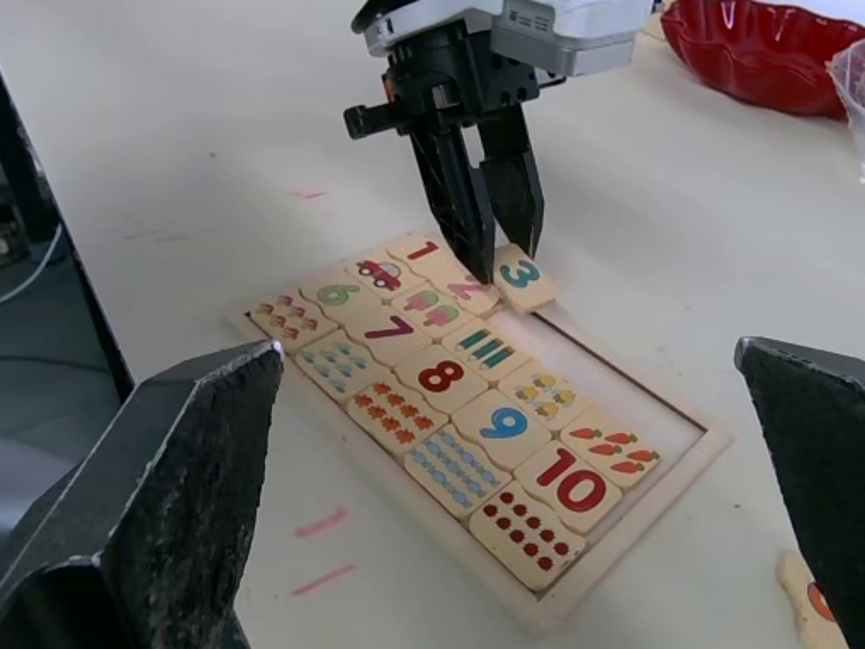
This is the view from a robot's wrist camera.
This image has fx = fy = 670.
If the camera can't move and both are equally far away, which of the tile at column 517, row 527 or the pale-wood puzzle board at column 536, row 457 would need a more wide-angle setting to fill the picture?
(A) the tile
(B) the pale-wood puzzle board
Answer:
(B)
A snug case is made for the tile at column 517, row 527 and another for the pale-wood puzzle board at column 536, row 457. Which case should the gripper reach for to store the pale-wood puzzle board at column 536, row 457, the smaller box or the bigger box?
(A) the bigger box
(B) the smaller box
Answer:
(A)
